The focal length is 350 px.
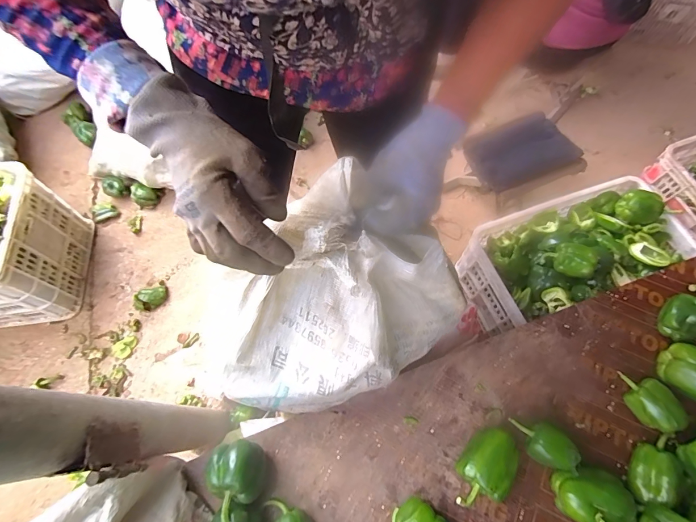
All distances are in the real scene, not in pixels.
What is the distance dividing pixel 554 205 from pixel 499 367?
0.542 metres

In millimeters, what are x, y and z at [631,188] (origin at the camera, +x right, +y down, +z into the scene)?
(768, -198, 959)

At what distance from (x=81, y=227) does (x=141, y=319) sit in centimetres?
38.0

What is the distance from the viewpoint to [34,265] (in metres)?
0.925

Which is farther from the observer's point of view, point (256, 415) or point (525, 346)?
point (256, 415)

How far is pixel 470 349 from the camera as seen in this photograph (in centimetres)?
69.1

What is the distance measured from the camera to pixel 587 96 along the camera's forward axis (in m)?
1.467

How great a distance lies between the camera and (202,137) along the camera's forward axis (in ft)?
0.888

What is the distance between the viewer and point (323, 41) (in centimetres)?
36.4

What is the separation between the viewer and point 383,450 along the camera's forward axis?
60.6 centimetres

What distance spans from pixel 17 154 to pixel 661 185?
6.819ft

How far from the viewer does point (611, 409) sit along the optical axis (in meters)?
0.645

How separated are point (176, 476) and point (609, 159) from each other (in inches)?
65.81

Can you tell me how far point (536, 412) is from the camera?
0.638 metres

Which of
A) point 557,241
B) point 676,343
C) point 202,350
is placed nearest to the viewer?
point 676,343

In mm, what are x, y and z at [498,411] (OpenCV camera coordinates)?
(270, 270, 634)

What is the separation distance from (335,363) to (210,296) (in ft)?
2.452

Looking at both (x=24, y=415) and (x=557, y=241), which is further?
(x=557, y=241)

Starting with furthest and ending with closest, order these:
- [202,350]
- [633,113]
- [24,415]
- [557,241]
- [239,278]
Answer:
[633,113] > [239,278] > [202,350] > [557,241] > [24,415]

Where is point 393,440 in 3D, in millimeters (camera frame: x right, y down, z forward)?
(79, 310, 613)

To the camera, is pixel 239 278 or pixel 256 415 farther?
pixel 239 278

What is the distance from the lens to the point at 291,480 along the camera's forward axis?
0.578 meters

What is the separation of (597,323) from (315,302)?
606 millimetres
